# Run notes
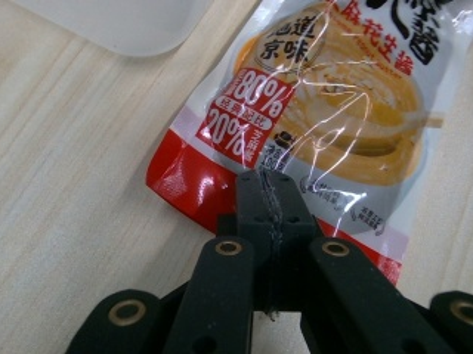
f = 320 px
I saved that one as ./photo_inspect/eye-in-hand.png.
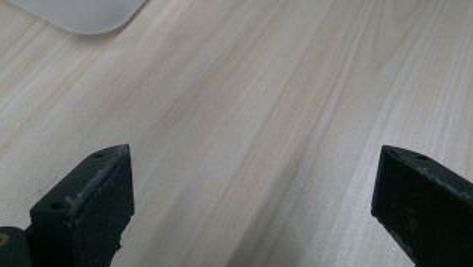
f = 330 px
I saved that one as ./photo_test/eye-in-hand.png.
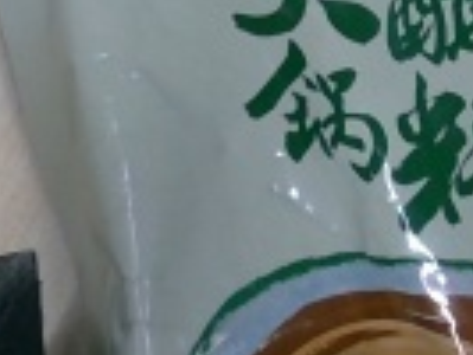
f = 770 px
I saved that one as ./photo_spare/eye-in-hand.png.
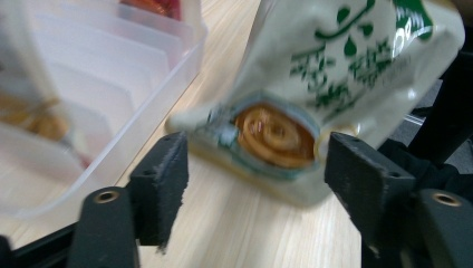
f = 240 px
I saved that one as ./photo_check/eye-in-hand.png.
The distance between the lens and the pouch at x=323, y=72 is fourteen centimetres.
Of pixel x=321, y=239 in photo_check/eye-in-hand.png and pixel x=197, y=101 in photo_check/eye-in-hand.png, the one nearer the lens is pixel x=321, y=239 in photo_check/eye-in-hand.png.
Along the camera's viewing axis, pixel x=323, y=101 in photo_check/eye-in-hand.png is fourteen centimetres out.
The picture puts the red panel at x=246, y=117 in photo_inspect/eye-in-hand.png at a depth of eleven centimetres.
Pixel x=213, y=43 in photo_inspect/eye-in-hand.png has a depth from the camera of thirteen centimetres.
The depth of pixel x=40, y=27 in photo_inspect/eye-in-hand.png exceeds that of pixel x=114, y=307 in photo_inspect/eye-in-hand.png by seven centimetres.
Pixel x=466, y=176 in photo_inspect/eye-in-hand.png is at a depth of thirteen centimetres.
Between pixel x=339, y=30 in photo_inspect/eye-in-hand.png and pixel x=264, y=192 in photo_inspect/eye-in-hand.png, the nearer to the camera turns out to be pixel x=264, y=192 in photo_inspect/eye-in-hand.png.
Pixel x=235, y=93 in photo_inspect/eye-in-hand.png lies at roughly eleven centimetres from the camera.
